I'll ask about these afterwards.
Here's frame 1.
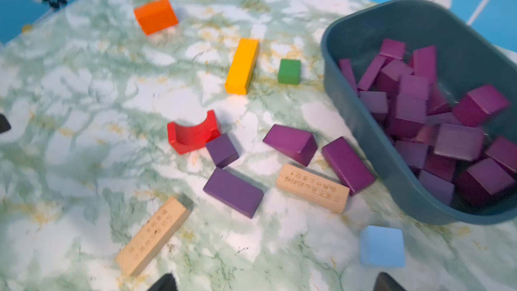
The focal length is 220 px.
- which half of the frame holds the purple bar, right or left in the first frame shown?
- right
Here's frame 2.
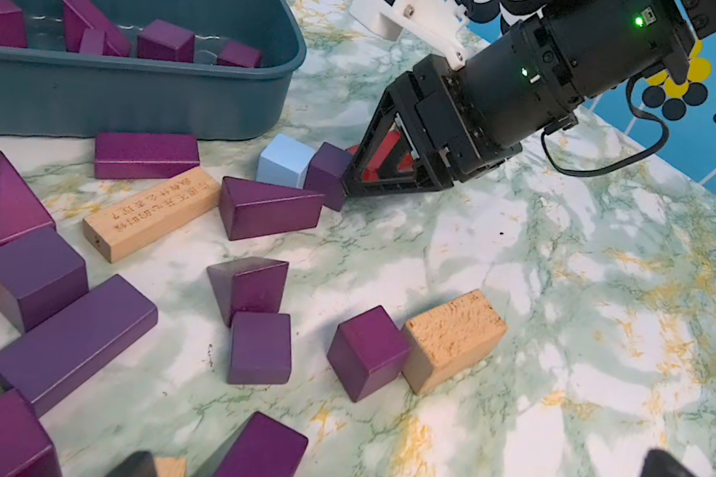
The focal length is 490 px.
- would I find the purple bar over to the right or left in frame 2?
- left
